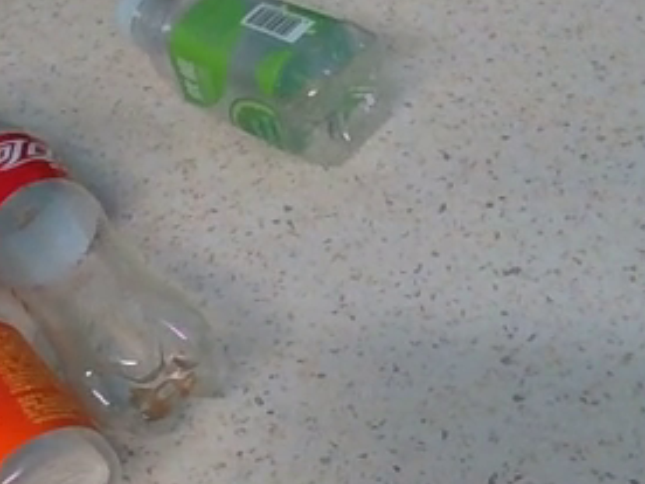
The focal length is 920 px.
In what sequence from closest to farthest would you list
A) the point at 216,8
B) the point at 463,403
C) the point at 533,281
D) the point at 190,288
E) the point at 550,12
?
the point at 463,403, the point at 533,281, the point at 190,288, the point at 216,8, the point at 550,12

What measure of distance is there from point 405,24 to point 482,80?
0.063m

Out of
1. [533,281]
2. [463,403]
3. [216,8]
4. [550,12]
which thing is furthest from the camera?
[550,12]

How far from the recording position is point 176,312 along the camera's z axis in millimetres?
357

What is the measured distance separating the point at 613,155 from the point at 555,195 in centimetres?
3.3

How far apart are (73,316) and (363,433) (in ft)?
0.419

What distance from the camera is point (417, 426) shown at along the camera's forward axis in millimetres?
367

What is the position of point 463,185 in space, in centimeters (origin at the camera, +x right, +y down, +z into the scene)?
(6.3, -2.5, 44.1)

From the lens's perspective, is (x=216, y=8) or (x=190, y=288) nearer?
(x=190, y=288)

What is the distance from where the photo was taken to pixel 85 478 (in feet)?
1.121

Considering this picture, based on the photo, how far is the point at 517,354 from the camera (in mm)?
381

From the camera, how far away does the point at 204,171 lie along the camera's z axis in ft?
1.558

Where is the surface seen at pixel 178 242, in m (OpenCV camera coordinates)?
(-0.071, 0.000, 0.447)

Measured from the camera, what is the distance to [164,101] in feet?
1.687

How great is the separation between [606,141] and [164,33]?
21.5 centimetres

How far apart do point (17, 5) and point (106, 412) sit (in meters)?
0.353

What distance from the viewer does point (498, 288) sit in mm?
403

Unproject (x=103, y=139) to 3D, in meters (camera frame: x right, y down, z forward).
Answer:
(-0.122, -0.058, 0.504)

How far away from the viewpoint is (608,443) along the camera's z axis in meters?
0.352

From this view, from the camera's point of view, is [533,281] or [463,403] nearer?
[463,403]

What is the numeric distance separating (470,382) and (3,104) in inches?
13.04

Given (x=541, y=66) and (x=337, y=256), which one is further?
(x=541, y=66)

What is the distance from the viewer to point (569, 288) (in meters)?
0.398
